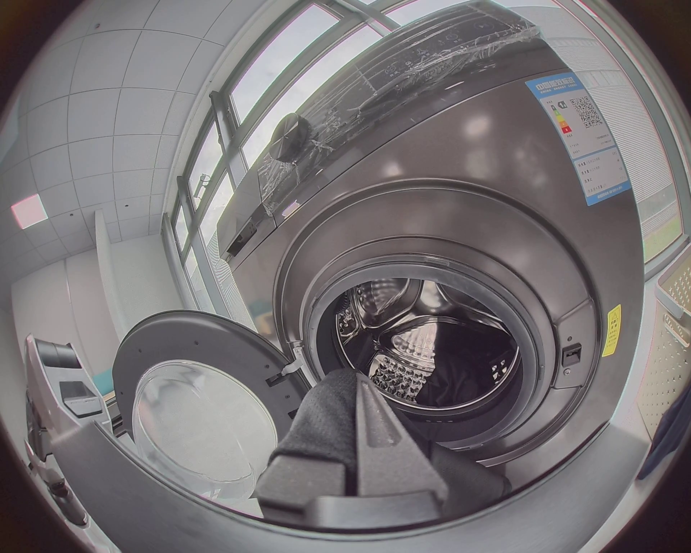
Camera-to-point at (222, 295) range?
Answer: ~226.4cm.
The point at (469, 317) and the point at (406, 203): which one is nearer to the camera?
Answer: The point at (406, 203).
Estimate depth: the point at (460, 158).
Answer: ~11.9cm.
